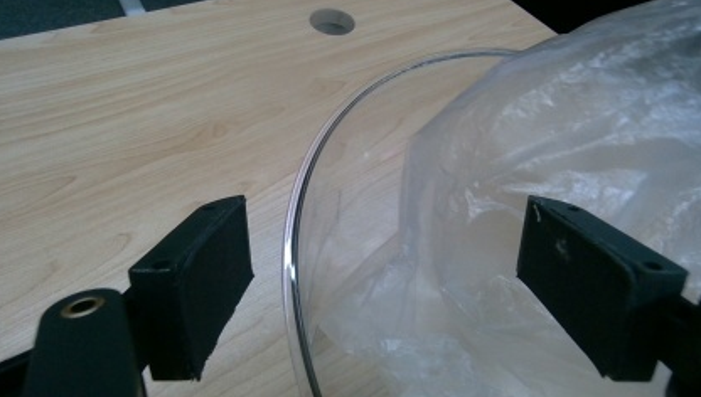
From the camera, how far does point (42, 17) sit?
4.224 ft

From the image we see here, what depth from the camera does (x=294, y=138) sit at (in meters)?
0.30

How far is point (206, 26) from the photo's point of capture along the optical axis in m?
0.37

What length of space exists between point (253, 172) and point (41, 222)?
0.14 m

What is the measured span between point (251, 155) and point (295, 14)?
0.20m

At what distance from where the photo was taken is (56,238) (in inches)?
9.10

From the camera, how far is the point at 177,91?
314 millimetres

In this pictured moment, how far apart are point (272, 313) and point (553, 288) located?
0.618 feet

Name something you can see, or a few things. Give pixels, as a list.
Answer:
- bag (583, 137)
- clear bowl (292, 239)

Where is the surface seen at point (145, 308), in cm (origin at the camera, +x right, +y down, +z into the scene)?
(-3.9, 2.1, 6.9)

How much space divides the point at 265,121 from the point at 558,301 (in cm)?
27.9

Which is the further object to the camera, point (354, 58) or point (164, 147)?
point (354, 58)

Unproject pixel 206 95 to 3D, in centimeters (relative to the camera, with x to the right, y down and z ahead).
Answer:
(-12.5, -9.0, 31.6)

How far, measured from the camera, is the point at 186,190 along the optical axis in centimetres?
26.3

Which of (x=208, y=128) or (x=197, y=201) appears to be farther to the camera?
(x=208, y=128)

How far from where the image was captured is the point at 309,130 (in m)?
0.31

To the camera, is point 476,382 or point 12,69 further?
point 12,69

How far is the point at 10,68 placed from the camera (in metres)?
0.30
